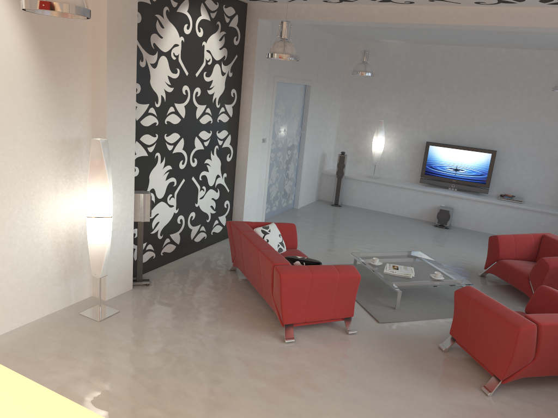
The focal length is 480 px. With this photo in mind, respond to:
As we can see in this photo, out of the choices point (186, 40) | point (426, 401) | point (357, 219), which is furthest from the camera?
point (357, 219)

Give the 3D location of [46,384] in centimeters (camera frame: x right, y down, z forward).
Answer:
(-181, 137, 376)

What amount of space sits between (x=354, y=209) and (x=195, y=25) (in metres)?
5.60

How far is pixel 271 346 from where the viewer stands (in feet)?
15.1

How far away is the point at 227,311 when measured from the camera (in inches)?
207

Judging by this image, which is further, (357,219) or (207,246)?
(357,219)

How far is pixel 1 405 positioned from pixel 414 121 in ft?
33.4

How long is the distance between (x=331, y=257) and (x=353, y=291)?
2248 mm

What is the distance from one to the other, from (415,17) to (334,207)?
5.06 meters

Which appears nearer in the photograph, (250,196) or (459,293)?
(459,293)

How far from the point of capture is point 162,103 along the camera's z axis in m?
5.70

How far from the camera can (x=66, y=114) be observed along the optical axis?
14.9 ft

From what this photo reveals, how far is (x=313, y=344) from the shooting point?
4.73m

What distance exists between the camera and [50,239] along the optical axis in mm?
4666

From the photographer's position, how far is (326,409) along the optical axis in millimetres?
3788

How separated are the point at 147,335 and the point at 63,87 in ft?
8.03

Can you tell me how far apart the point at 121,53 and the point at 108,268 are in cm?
222

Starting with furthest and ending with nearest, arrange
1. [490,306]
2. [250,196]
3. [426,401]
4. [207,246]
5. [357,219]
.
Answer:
[357,219] > [250,196] > [207,246] > [490,306] > [426,401]

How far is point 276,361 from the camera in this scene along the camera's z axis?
14.3ft

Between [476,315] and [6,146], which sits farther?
[476,315]

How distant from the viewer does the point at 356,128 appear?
10.9 metres

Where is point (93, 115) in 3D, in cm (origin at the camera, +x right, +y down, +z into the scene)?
(-184, -93, 480)

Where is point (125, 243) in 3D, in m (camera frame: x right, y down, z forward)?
(-1.69, 0.38, 5.31)
